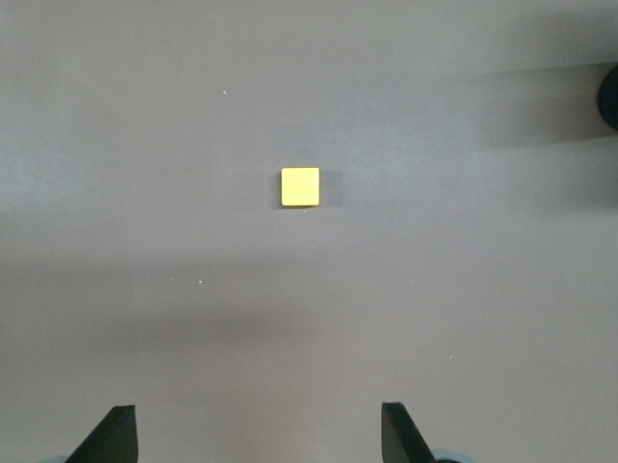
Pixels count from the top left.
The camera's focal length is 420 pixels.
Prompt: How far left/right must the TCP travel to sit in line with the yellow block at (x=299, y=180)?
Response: 3.2 cm to the right.

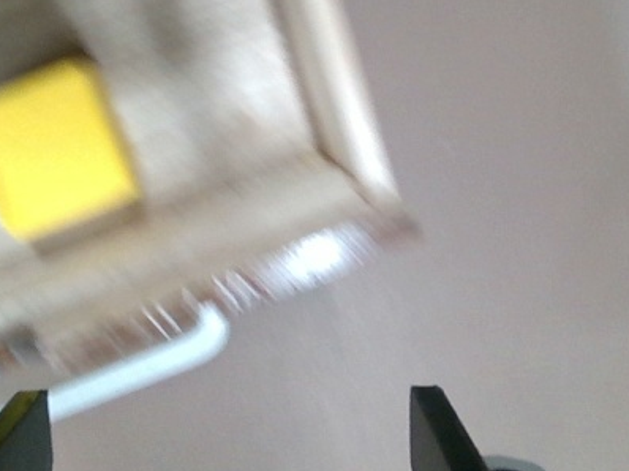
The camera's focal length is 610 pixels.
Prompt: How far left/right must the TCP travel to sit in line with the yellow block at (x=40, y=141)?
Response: 7.1 cm to the left.

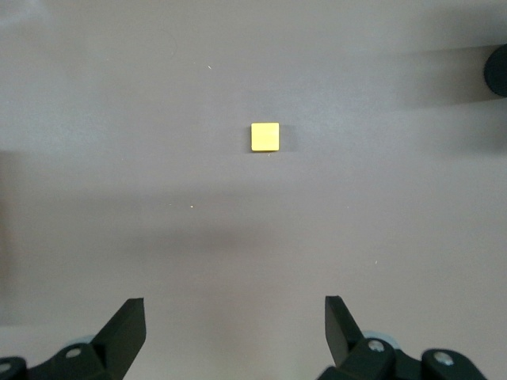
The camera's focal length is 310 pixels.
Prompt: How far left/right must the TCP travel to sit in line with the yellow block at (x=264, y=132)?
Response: 3.2 cm to the right.

